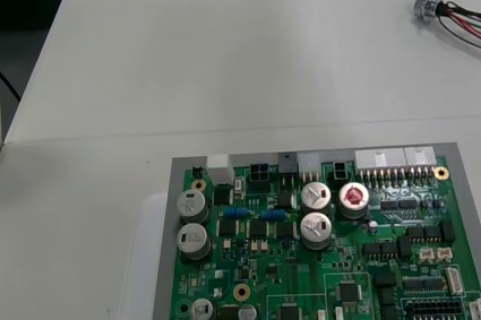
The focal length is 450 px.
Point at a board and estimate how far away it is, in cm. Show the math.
Position in the image: (391, 304)
Edges: (173, 289), (477, 282)
Apparent size = √((477 - 173)² + (289 - 282)²) = 304 px
Physical size ≈ 17.2 cm
Depth = focal length × physical size / apparent size = 450 × 17.2 / 304 = 25.5 cm
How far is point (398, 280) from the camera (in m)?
0.25
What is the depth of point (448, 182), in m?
0.28
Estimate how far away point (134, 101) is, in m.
0.53
